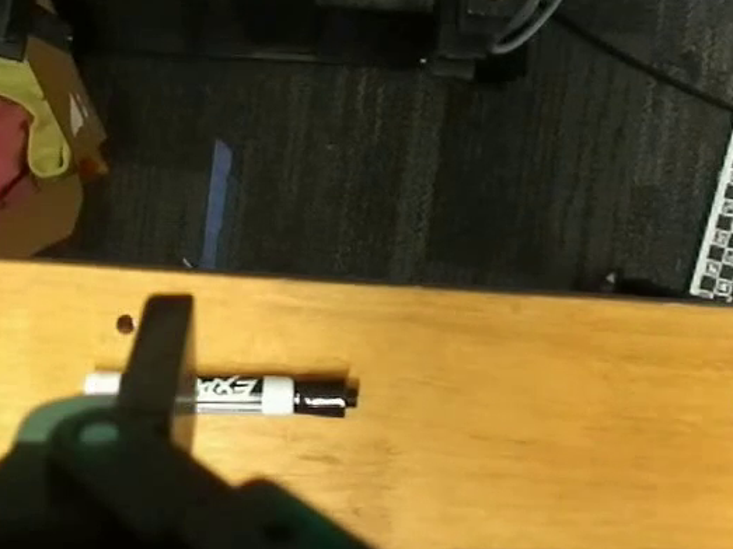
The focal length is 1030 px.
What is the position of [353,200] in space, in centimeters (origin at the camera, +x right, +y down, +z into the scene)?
(-1.7, -9.5, 131.1)

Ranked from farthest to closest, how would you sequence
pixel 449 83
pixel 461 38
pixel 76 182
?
pixel 449 83 → pixel 76 182 → pixel 461 38

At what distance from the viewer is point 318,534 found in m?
0.09

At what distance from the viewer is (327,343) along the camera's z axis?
46.8cm

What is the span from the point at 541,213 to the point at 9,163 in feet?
2.16

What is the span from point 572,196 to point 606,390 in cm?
87.1

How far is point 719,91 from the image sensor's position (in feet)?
4.30

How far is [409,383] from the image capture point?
47.1 cm

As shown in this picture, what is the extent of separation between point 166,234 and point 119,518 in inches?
48.60

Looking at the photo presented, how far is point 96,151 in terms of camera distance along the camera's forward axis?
1.21m

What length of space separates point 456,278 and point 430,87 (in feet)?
0.80

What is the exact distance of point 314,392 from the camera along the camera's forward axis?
45.9 centimetres

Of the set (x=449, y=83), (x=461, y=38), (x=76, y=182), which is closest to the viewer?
(x=461, y=38)

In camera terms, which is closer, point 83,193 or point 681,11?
point 83,193

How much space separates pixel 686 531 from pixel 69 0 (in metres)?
1.04

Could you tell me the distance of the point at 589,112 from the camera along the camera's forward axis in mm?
1307

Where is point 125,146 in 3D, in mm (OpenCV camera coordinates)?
(-311, -165, 1297)

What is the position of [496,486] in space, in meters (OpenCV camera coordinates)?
(0.057, 0.094, 0.476)

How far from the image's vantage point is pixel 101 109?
1.29 metres

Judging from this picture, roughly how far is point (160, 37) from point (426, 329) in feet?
3.00

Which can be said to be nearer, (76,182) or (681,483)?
(681,483)

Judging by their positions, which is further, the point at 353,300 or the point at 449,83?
the point at 449,83

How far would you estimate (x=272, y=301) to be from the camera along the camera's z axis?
0.47 m
